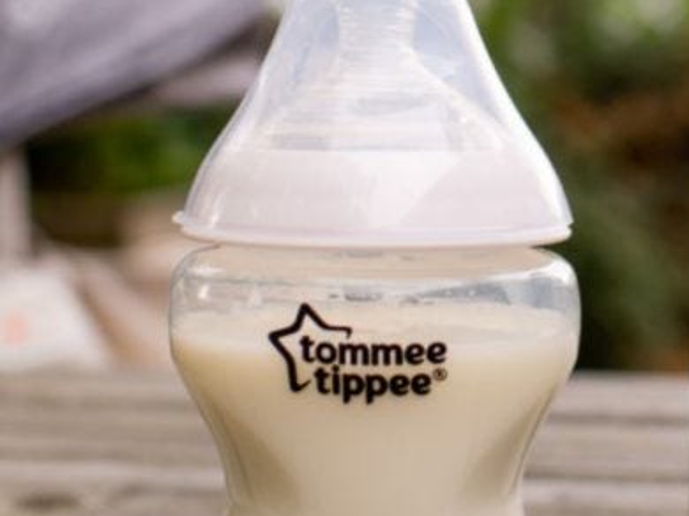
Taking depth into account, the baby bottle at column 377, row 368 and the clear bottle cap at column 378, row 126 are 4.5 centimeters apart.
